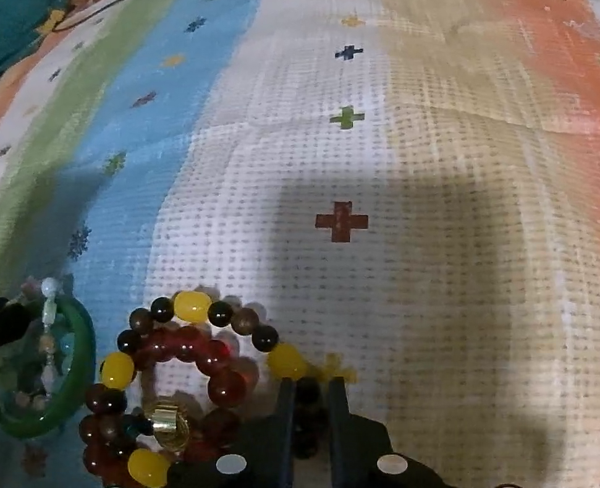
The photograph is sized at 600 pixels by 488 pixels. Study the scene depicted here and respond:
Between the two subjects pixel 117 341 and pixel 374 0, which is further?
pixel 374 0

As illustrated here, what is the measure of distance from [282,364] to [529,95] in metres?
0.182

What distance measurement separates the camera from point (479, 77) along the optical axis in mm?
180

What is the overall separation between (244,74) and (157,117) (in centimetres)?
6.1

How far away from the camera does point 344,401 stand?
0.100 m

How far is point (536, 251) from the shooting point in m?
0.123

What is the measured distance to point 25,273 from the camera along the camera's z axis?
0.189 m

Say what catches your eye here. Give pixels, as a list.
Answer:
- dark beaded bracelets [196,387]

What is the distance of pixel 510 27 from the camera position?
0.208 m

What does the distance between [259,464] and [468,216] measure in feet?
0.376

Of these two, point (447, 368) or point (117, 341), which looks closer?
point (447, 368)

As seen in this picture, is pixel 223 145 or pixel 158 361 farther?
pixel 223 145

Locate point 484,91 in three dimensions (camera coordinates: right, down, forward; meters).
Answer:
(0.094, -0.084, 0.172)

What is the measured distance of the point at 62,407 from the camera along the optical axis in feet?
0.435

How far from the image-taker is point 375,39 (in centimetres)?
21.6

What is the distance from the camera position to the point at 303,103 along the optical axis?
0.626 feet

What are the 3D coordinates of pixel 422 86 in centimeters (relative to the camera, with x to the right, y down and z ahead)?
(6.2, -8.5, 18.1)

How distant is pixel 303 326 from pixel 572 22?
31.6 cm
